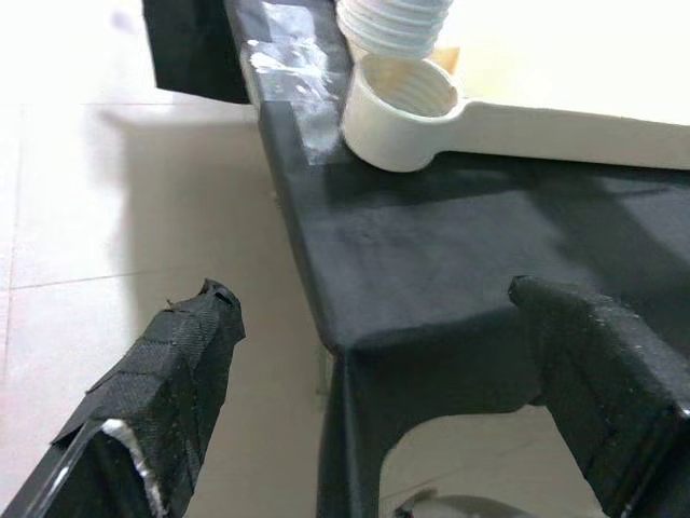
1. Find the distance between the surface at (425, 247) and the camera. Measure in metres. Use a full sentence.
The image puts the surface at (425, 247) at a depth of 0.250 m.
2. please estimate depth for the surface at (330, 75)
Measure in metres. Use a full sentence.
The surface at (330, 75) is at a depth of 0.317 m.
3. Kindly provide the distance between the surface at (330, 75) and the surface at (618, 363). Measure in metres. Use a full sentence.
A string stretched from the surface at (330, 75) to the surface at (618, 363) would measure 0.295 m.
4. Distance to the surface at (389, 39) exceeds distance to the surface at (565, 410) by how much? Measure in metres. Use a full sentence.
Seen from the camera, the surface at (389, 39) lies further off than the surface at (565, 410) by about 0.156 m.
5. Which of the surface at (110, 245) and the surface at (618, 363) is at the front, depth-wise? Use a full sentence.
Between the surface at (618, 363) and the surface at (110, 245), the nearer to the camera turns out to be the surface at (618, 363).
